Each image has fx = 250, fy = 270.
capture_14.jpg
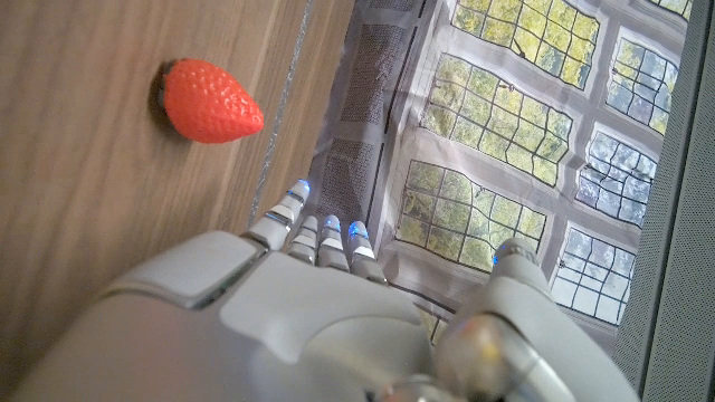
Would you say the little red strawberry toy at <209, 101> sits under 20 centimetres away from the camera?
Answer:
Yes
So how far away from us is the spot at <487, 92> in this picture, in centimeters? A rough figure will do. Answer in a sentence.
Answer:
From the lens, the spot at <487, 92> is about 54 centimetres away.
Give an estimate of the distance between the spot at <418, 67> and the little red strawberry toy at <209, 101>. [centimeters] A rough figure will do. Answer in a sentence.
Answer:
Measured in 3D, the distance from the spot at <418, 67> to the little red strawberry toy at <209, 101> is 50 centimetres.
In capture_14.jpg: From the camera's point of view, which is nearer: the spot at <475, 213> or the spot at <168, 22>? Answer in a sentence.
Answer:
Comparing the spot at <475, 213> with the spot at <168, 22>, the nearer to the camera is the spot at <168, 22>.
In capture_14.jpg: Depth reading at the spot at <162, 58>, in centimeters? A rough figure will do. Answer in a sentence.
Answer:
The spot at <162, 58> is at a depth of 13 centimetres.
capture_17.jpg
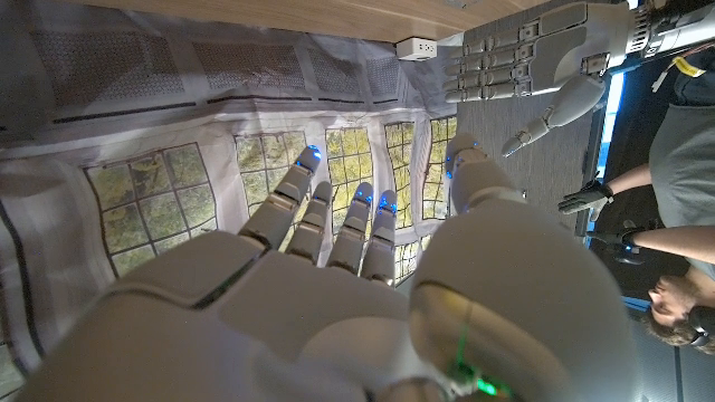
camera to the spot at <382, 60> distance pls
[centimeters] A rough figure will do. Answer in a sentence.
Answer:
The estimated depth of the spot at <382, 60> from the camera is 81 centimetres.
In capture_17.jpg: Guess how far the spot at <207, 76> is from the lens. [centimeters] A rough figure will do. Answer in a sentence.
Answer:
The spot at <207, 76> is at a depth of 47 centimetres.
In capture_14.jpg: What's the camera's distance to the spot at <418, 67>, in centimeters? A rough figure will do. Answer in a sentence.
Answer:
Looking through the camera, the spot at <418, 67> is about 53 centimetres away.
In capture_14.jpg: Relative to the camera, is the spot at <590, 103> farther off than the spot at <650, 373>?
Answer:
No
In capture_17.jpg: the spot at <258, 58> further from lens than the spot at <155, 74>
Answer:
Yes
